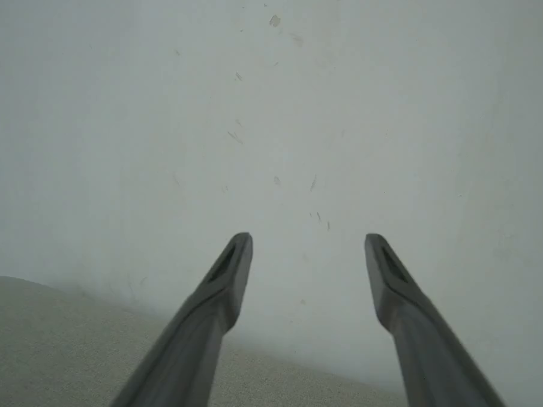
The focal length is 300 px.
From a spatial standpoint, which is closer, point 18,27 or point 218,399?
point 218,399

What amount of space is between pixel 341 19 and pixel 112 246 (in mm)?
628

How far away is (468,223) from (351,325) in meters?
0.269

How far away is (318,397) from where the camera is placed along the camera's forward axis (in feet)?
1.238

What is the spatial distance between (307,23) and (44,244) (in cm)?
76.9

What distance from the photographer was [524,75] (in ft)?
1.067

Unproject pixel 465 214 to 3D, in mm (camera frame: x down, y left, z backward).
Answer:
(16, -278, -390)

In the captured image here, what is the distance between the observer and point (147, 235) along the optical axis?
24.75 inches

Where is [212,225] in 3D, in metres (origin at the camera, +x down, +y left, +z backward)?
(0.041, 0.108, -0.562)

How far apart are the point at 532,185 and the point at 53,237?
94.3cm

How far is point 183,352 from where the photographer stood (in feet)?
0.216

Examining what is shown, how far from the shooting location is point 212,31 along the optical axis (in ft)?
1.553

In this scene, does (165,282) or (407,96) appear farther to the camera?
(165,282)

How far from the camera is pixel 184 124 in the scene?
529 mm

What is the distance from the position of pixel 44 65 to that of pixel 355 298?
2.398 ft

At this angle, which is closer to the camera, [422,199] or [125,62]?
[422,199]

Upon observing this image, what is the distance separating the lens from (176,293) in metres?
0.656

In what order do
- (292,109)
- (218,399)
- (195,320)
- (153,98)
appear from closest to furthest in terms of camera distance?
(195,320) → (218,399) → (292,109) → (153,98)

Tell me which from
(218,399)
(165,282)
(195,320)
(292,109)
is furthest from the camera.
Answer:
(165,282)

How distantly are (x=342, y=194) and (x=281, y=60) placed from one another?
0.222 metres

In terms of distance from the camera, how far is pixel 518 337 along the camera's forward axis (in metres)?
0.406

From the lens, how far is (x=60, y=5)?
56.8 cm

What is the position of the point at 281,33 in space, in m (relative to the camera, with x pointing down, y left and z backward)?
(-0.250, -0.015, -0.433)
